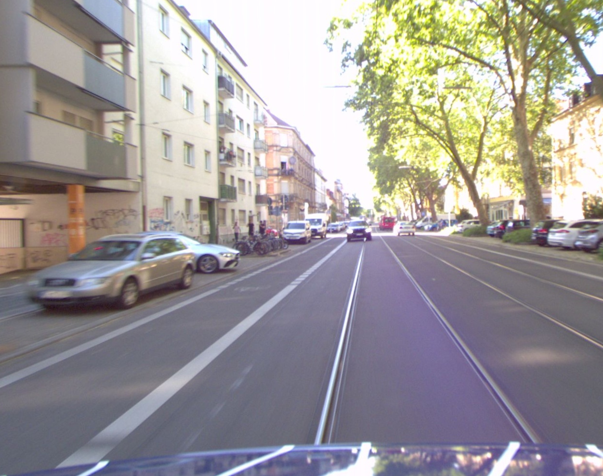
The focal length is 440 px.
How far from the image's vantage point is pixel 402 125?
3890cm

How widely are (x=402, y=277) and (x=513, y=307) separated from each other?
4800 mm

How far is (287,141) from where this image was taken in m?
64.1

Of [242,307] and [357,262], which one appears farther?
[357,262]

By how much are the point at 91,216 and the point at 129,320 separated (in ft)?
51.0

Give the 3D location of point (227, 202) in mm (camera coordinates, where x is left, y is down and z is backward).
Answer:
(5385, -2761, -35115)

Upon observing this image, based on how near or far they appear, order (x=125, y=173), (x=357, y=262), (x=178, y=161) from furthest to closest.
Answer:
(x=178, y=161) > (x=125, y=173) > (x=357, y=262)

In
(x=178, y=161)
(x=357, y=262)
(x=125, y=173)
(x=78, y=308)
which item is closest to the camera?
(x=78, y=308)

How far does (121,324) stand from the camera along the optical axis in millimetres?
8807

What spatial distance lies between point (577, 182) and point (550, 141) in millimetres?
9359

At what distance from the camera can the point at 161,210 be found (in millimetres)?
24239

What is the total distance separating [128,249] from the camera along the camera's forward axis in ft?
34.0

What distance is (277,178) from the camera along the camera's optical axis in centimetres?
6269

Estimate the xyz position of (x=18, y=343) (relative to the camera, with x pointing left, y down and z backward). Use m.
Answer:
(4.26, 1.62, -7.61)

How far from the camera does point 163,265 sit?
10724 millimetres

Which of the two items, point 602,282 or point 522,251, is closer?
point 602,282

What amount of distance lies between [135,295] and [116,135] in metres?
13.2

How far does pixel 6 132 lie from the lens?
1391 centimetres

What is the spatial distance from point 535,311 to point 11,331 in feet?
30.0

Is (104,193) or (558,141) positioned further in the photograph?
(558,141)

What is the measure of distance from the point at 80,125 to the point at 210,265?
330 inches

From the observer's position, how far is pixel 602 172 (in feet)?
117

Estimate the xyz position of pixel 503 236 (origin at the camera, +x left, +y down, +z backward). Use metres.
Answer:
(-12.91, -0.08, -26.09)
